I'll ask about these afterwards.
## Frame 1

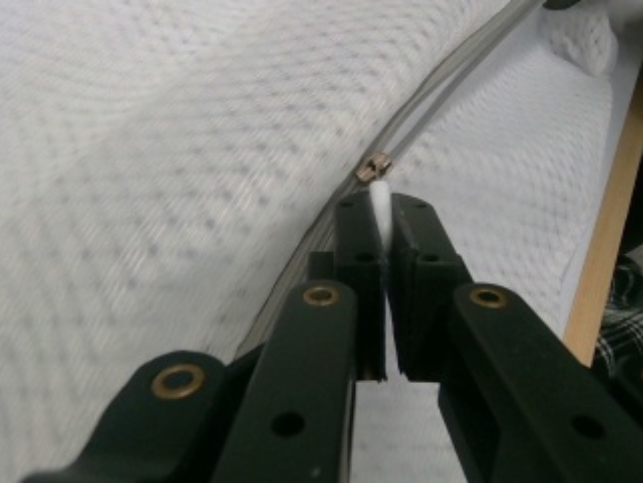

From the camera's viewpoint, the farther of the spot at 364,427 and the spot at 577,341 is the spot at 577,341.
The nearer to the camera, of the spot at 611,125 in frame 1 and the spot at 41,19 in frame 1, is the spot at 41,19 in frame 1.
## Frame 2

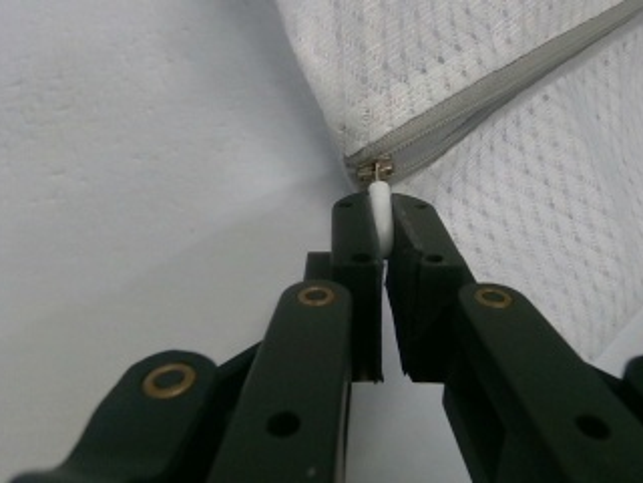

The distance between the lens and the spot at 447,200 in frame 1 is 7.0 inches.
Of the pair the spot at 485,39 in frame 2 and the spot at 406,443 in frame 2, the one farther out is the spot at 485,39 in frame 2.
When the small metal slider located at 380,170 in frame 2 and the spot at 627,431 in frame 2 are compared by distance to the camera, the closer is the spot at 627,431 in frame 2.
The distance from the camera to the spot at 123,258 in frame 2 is 4.3 inches.
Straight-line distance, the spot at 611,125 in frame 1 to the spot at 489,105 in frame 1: 3.7 inches.
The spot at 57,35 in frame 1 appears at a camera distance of 5.9 inches.
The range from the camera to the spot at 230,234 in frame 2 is 4.6 inches.
